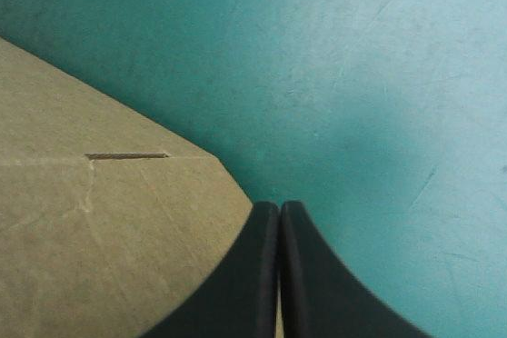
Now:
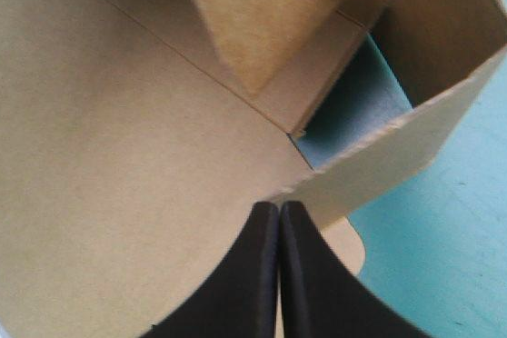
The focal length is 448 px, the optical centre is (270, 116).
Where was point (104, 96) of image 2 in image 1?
out of view
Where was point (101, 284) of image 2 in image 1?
out of view
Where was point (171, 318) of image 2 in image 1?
on the gripper
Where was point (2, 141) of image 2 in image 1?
out of view
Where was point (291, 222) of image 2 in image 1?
on the gripper
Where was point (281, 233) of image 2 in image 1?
on the gripper
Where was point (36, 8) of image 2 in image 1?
out of view
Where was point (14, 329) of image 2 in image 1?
out of view
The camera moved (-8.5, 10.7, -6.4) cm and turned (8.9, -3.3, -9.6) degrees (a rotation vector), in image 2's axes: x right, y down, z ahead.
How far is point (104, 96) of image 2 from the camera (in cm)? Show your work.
Same point in image 1: out of view, so can't triangulate
Depth ≈ 39.1 cm
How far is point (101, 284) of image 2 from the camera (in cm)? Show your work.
Same point in image 1: out of view, so can't triangulate
Depth ≈ 36.8 cm
